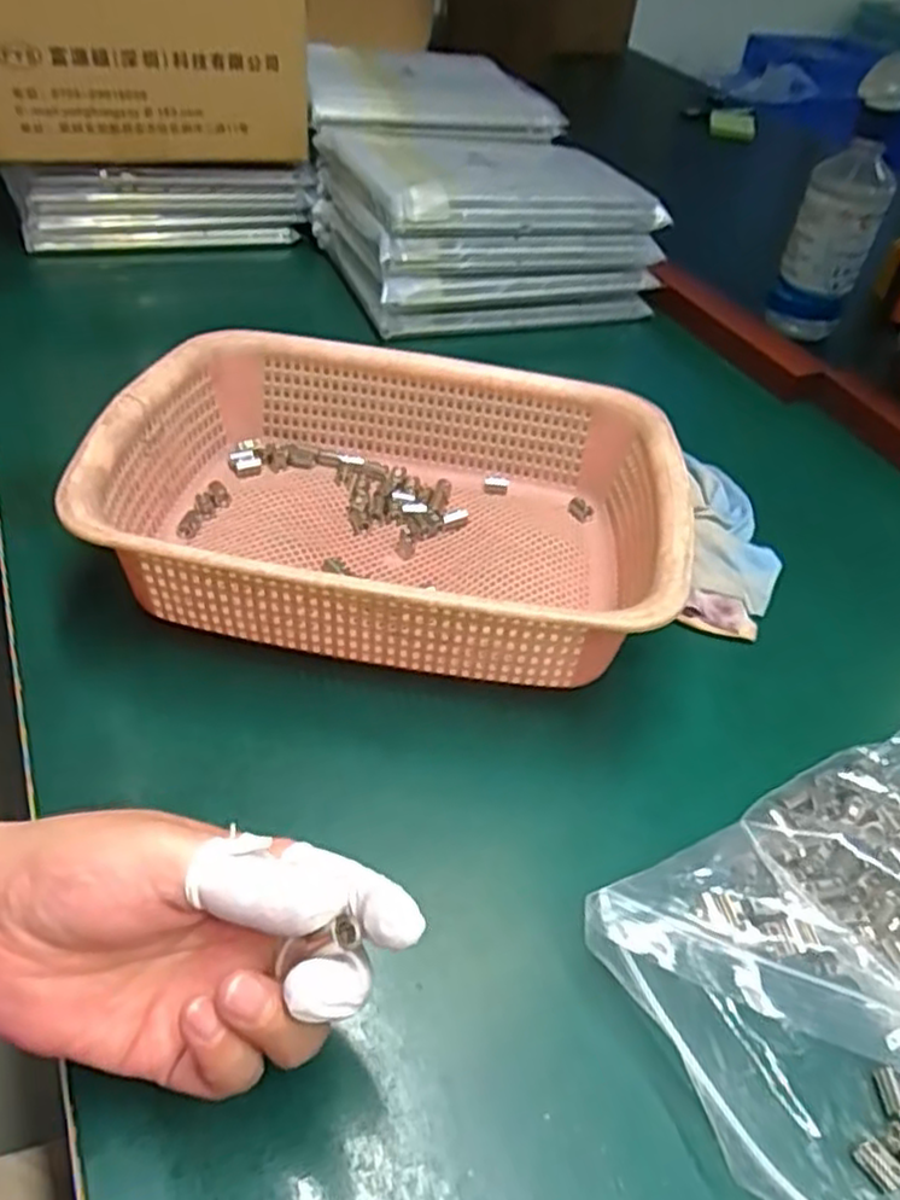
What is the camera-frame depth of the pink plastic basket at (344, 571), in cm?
45.1
